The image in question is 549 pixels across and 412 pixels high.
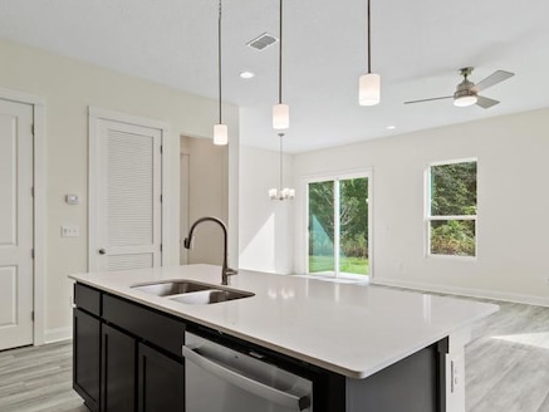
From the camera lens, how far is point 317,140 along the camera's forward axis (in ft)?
24.6

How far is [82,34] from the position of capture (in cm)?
326

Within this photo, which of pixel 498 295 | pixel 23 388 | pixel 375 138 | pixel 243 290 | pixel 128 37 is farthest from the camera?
pixel 375 138

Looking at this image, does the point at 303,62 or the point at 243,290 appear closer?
the point at 243,290

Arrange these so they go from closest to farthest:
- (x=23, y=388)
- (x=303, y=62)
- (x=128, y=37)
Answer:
1. (x=23, y=388)
2. (x=128, y=37)
3. (x=303, y=62)

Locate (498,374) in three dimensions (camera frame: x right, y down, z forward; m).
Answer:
(1.69, 1.29, 2.95)

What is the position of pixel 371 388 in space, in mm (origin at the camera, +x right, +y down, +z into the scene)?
(258, 494, 1020)

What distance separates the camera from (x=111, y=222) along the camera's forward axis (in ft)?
13.0

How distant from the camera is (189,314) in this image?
1355 mm

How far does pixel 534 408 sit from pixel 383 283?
4.84 meters

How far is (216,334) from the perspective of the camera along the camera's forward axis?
1298mm

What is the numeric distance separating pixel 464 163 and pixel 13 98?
20.7 feet

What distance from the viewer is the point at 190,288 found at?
2.16 meters

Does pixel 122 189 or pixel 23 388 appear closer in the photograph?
pixel 23 388

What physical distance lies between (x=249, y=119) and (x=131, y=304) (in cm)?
472

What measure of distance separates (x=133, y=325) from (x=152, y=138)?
3055 mm

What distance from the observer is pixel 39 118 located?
3.48 meters

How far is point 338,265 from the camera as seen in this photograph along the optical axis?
26.8 feet

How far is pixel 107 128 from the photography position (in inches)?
156

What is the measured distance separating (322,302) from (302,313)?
23cm

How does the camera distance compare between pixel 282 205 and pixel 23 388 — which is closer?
pixel 23 388

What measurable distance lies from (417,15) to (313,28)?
0.81 meters

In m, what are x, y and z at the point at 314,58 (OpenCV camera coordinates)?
(0.39, -1.45, 3.85)
